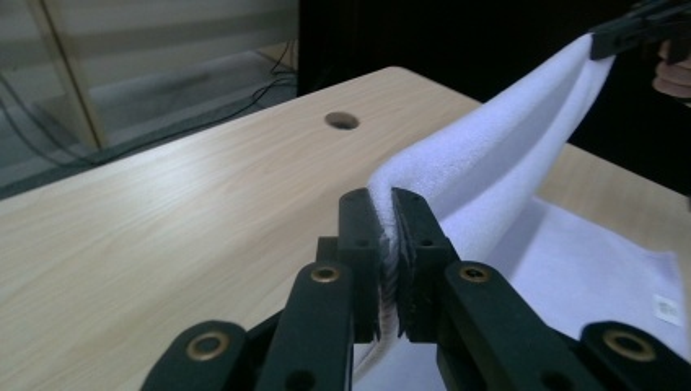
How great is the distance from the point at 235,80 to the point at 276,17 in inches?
16.53

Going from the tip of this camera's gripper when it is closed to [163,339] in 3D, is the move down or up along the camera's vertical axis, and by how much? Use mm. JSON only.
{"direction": "down", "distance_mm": 94}

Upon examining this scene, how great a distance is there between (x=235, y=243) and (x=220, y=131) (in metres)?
0.187

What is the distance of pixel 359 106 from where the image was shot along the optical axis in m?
0.542

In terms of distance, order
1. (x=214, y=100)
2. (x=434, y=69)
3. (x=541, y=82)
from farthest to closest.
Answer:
(x=214, y=100) > (x=434, y=69) > (x=541, y=82)

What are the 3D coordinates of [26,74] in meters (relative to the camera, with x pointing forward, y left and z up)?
(1.108, 1.005, 0.384)

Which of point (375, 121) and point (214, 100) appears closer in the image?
point (375, 121)

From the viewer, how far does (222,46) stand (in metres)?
1.599

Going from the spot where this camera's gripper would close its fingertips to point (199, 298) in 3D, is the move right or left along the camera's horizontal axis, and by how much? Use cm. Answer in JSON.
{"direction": "left", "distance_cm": 12.3}

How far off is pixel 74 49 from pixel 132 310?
1.310 m

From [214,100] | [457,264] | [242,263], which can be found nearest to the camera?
[457,264]

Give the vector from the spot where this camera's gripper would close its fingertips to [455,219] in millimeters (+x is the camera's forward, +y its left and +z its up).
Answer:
(49, -41, -3)

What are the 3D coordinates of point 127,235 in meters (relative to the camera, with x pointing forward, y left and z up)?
(0.309, 0.191, -0.035)

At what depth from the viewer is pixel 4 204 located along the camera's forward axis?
0.318 metres

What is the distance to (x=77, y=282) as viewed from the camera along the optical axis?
0.270 meters

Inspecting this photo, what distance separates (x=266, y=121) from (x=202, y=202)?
0.559ft

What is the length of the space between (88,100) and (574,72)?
1519 millimetres

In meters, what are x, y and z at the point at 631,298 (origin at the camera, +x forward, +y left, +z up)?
(0.334, -0.272, -0.098)

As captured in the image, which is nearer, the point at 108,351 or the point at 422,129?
the point at 108,351

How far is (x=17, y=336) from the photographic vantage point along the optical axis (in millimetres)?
236

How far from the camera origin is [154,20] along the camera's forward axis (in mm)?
1324

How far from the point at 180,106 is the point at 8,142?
2.101 feet

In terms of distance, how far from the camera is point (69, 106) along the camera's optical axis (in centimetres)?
126.6

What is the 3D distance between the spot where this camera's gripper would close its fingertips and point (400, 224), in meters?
0.021

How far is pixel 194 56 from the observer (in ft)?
4.994

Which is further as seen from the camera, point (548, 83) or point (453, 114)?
point (453, 114)

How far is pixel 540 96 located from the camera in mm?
227
